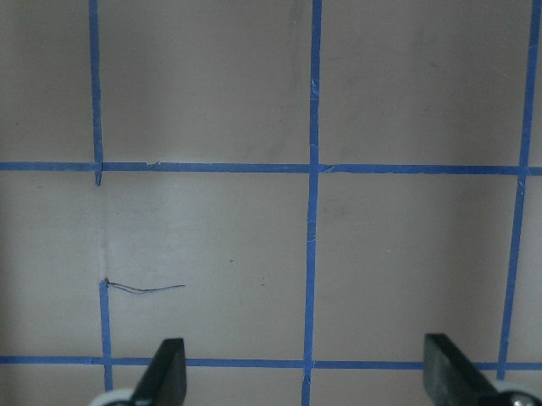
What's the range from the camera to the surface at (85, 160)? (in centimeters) 45.0 centimeters
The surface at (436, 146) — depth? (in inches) 17.5 inches
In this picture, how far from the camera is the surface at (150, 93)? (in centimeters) 43.9 centimeters
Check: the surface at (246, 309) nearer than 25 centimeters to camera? no
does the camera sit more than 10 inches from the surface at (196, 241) yes
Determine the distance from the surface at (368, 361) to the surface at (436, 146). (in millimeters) 270 millimeters
